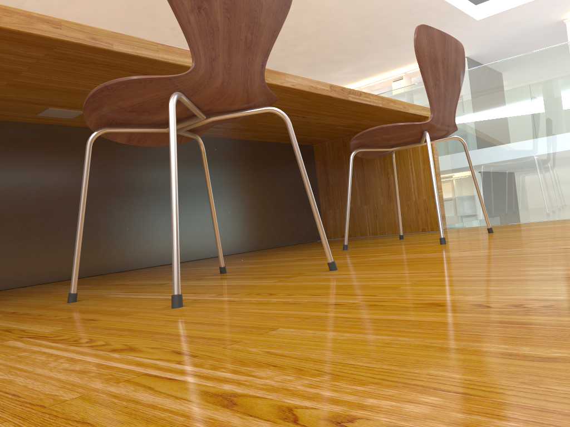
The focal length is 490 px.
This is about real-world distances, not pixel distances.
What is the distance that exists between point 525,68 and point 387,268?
1.73 metres

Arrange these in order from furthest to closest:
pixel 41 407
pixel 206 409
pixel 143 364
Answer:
pixel 143 364 > pixel 41 407 > pixel 206 409

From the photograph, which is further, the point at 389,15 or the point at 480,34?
the point at 480,34

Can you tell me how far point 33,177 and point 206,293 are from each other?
1.11 m

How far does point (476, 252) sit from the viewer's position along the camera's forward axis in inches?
44.2

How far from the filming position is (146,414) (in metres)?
0.31

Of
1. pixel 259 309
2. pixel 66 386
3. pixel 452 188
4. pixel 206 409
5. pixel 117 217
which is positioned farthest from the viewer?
pixel 452 188

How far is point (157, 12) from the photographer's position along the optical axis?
6.27 metres

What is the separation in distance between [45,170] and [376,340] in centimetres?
161

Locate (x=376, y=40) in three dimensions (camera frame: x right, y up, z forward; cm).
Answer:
(141, 267, 759)

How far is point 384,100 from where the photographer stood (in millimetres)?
2089

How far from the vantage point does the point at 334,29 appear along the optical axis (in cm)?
715

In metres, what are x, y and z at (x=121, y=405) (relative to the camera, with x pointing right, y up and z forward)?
(-0.11, -0.13, 0.33)

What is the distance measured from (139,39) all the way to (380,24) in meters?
6.50

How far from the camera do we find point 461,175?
96.1 inches

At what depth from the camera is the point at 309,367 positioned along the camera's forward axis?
1.20 ft

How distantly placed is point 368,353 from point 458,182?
2.23 m

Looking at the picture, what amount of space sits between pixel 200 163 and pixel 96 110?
1260 millimetres

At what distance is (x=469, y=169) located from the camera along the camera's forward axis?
7.93ft

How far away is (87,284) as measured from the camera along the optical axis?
143 centimetres

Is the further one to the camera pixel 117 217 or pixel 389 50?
pixel 389 50

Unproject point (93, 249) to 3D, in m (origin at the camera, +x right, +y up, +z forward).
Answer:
(-0.71, -0.13, 1.83)

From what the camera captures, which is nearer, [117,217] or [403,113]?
[117,217]
